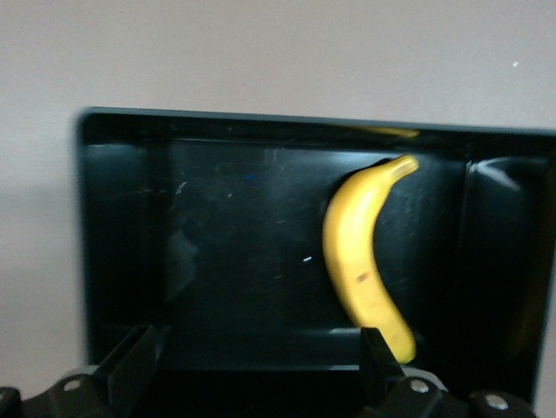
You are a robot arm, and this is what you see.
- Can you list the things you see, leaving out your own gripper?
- A banana and a black tray
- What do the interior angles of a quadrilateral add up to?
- 360 degrees
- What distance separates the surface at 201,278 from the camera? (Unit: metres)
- 0.324 m
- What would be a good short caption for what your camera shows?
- Yellow fruit in a dark container
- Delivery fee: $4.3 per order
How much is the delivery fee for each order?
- The delivery fee is $4.3 per order.
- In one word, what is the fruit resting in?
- Tray
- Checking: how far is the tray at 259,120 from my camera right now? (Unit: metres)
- 0.210 m
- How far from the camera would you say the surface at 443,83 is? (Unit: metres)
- 0.313 m
